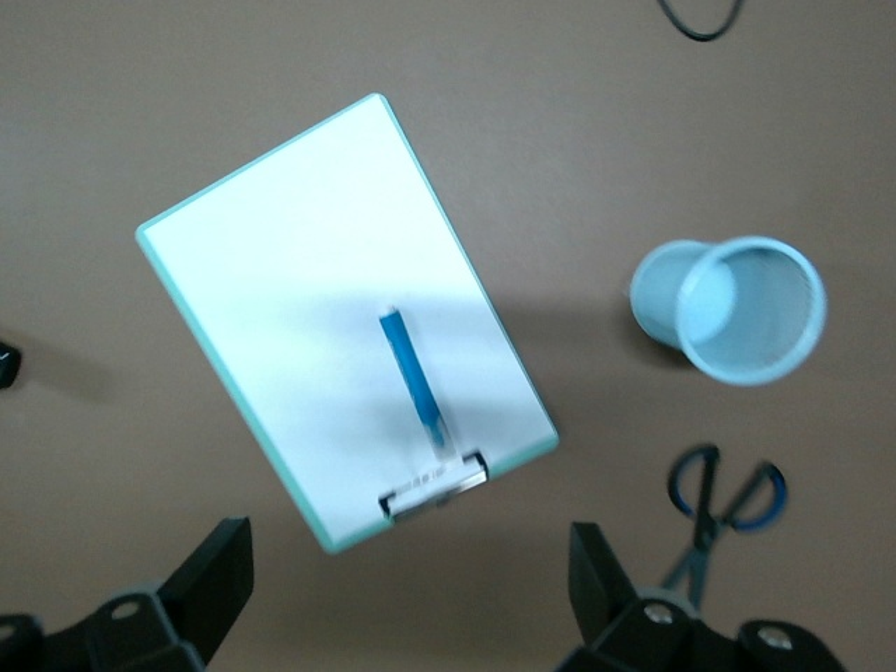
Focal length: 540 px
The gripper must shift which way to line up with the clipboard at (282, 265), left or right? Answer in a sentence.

From the hand's current position, the clipboard at (282, 265) is to the left.

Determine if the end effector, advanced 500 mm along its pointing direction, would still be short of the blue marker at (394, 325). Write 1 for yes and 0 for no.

0

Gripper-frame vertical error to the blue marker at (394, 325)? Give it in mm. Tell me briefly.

It's 40 mm up in the gripper's frame.

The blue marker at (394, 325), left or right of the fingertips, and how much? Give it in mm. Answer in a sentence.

Taken left-right from the claw, the blue marker at (394, 325) is located 31 mm left.

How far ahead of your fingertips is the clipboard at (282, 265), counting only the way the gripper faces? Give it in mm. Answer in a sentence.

Moving straight along its axis, the tool tip reaches the level of the clipboard at (282, 265) after 273 mm.

